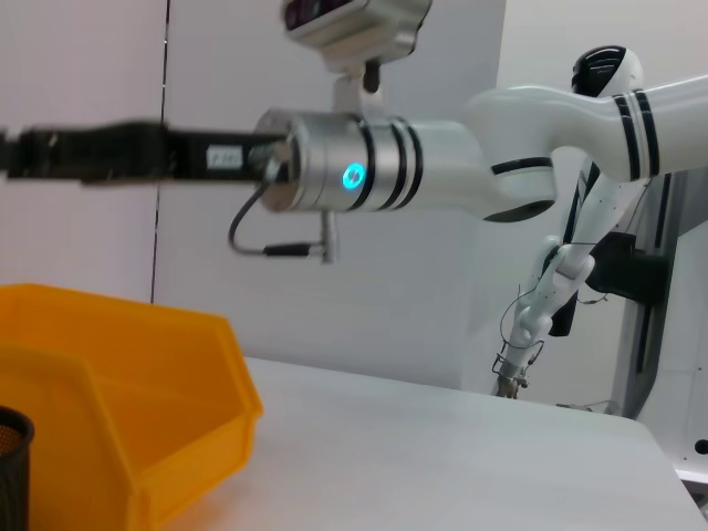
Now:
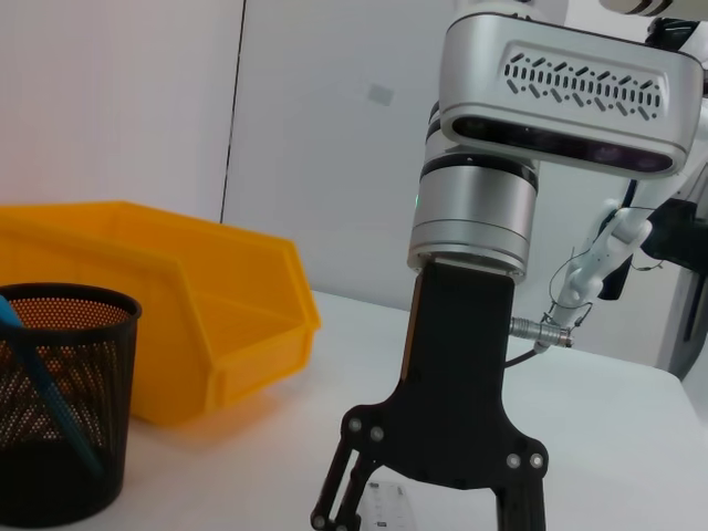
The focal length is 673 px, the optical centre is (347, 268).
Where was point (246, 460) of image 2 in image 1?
out of view
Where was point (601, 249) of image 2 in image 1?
[547, 286]
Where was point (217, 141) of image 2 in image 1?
[143, 205]
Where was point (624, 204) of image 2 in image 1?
[565, 240]
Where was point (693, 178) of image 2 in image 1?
[629, 211]
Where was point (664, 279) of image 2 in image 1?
[610, 311]
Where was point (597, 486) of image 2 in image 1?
out of view
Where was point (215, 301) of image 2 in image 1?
[140, 392]
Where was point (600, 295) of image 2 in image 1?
[550, 333]
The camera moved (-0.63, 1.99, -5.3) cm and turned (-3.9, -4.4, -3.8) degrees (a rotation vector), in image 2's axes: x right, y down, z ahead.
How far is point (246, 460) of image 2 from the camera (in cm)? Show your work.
Match in image 1: out of view, so can't triangulate
Depth ≈ 42.8 cm
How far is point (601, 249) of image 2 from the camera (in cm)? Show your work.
Match in image 1: (547, 286)
Lens distortion: small
Corrected for the turn = (547, 286) rotated by (3.9, 4.4, 3.8) degrees = (604, 255)
Parallax in y = 255 - 249 = 6 px, too small to triangulate
Depth ≈ 184.7 cm
